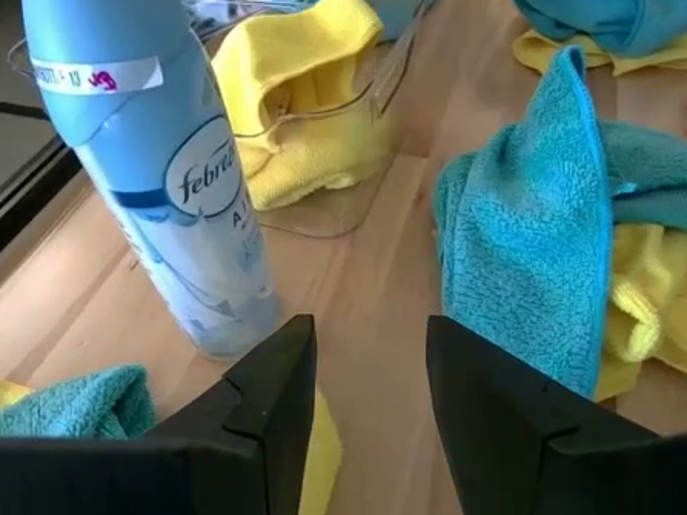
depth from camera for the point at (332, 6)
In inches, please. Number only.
14
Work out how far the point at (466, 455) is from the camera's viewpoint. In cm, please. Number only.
8
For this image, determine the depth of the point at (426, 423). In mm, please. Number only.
251
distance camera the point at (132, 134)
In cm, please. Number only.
16
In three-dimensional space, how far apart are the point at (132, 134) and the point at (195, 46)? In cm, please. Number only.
4
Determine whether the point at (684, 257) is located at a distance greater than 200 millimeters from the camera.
Yes
